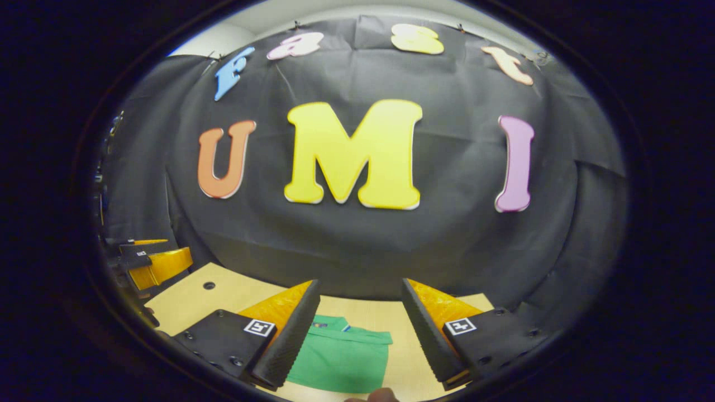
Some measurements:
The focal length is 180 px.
**Question:** distance from camera to the point at (x=490, y=220) (centimeters)? Return JSON.
**Answer:** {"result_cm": 38.7}

**Question:** distance from camera to the point at (x=342, y=167) (centimeters)? Return JSON.
**Answer:** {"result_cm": 42.4}

**Question:** distance from camera to the point at (x=299, y=229) (centimeters)? Return JSON.
**Answer:** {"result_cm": 46.9}

**Question:** distance from camera to the point at (x=231, y=249) (centimeters)? Return JSON.
**Answer:** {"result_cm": 52.4}

**Question:** distance from camera to the point at (x=409, y=175) (centimeters)? Return JSON.
**Answer:** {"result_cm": 40.6}

**Question:** distance from camera to the point at (x=437, y=151) (centimeters)? Return JSON.
**Answer:** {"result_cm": 38.6}

**Question:** What's the distance to the point at (x=371, y=85) from the camera position (centimeters)? Return JSON.
**Answer:** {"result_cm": 37.8}

